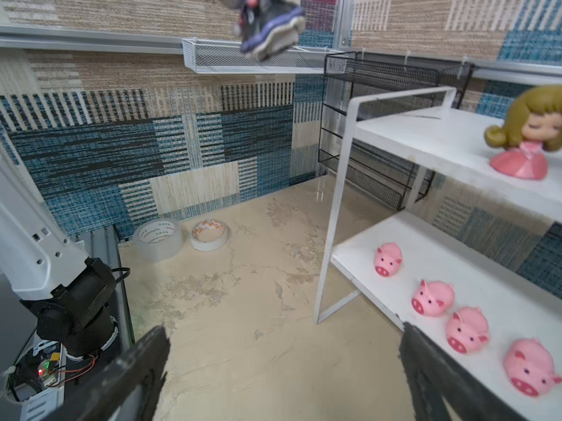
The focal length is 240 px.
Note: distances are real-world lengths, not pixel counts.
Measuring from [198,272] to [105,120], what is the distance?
37.8 centimetres

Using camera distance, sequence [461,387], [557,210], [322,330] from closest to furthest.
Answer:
[461,387]
[557,210]
[322,330]

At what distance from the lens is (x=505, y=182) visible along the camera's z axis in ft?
0.505

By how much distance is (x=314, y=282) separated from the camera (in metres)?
0.509

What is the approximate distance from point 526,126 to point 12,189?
0.462 metres

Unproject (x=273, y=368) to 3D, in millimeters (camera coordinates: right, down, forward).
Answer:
(-12, 232, 375)

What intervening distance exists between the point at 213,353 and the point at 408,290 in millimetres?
312

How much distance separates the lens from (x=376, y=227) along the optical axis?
0.393 meters

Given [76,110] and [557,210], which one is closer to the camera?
[557,210]

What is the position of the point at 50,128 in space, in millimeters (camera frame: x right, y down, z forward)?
(-470, -157, 491)

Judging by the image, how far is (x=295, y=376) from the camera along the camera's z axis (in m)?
0.366

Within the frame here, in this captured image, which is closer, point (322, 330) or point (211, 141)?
point (322, 330)

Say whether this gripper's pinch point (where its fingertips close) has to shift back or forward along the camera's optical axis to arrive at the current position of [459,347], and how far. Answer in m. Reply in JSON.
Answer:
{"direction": "forward", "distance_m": 0.136}

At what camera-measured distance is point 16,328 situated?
0.412 metres

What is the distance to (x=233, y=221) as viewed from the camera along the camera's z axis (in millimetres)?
672

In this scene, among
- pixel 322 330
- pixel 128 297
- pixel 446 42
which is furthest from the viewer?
pixel 446 42

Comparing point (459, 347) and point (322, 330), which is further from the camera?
point (322, 330)

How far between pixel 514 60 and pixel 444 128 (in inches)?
15.55

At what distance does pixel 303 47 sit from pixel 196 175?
0.476 metres

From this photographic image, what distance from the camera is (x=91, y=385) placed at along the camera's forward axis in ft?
0.220

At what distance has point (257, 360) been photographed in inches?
15.10

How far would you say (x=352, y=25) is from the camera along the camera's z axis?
0.703m

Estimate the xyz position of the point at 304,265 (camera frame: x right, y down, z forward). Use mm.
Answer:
(53, 118, 544)

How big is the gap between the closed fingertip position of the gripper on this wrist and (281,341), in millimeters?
352

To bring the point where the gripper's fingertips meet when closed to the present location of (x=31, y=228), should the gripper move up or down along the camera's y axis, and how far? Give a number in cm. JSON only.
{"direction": "up", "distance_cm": 3.0}

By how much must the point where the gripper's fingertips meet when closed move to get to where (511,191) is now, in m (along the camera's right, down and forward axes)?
(0.150, -0.061, 0.057)

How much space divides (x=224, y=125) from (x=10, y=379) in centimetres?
61.0
